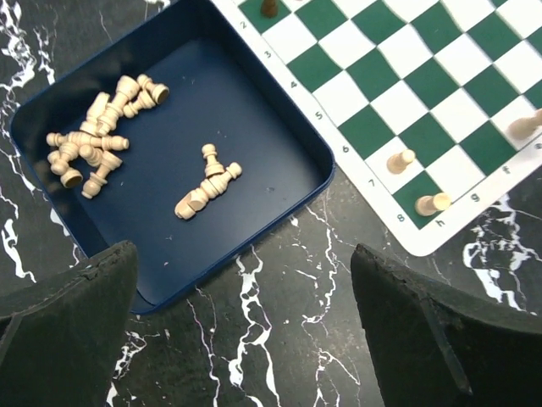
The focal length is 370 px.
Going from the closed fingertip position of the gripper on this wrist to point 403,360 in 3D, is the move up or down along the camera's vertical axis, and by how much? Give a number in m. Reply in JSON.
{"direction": "down", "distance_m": 0.023}

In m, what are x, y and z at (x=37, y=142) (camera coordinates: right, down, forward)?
(-0.191, -0.050, 0.288)

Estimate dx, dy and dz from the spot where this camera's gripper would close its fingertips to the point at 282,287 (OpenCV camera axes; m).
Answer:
(0.020, 0.050, 0.153)

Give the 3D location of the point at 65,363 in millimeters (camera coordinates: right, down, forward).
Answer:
(-50, 39, 85)

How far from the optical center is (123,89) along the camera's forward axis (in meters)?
0.302

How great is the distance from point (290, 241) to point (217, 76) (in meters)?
0.158

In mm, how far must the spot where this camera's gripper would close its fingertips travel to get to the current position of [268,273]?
159

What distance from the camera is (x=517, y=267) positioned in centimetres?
31.0

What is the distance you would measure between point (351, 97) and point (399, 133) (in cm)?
5.2

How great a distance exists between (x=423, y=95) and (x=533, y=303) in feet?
0.634

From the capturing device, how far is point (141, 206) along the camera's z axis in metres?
0.305

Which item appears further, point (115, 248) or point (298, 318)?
point (298, 318)

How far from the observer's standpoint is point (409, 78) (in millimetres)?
330

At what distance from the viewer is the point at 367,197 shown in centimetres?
31.3

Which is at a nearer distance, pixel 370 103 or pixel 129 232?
pixel 129 232

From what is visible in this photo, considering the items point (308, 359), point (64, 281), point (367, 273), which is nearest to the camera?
point (64, 281)

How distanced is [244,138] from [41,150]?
0.171m

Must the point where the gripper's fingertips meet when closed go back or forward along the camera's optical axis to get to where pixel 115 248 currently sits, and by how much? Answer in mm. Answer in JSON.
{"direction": "back", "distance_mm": 19}

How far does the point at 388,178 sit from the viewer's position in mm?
316

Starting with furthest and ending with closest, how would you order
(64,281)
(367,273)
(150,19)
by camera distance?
(150,19)
(367,273)
(64,281)

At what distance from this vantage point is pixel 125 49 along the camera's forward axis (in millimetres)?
282

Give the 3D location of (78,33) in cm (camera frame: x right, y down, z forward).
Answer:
(-18.0, -15.8, 33.0)

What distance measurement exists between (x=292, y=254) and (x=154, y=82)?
19.4 centimetres

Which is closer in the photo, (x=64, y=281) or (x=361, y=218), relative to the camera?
(x=64, y=281)

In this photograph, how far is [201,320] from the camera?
0.295 meters

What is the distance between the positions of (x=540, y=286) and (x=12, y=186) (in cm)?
45.4

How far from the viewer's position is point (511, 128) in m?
0.325
